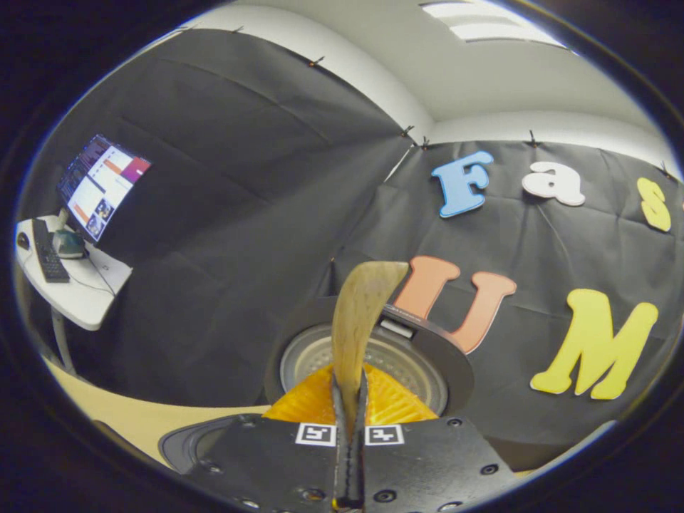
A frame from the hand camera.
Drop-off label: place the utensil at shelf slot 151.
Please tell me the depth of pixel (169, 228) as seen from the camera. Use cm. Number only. 68.3
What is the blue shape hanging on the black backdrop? A letter F
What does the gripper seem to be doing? Holding up a wooden utensil
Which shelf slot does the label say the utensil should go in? The label says it should go in shelf slot 151.
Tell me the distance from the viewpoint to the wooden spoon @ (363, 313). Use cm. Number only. 10.4
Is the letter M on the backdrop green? No, it's yellow
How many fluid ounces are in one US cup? 8 fluid ounces
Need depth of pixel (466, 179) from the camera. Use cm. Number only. 89.4
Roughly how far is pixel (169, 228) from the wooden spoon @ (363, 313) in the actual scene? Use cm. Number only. 87.9
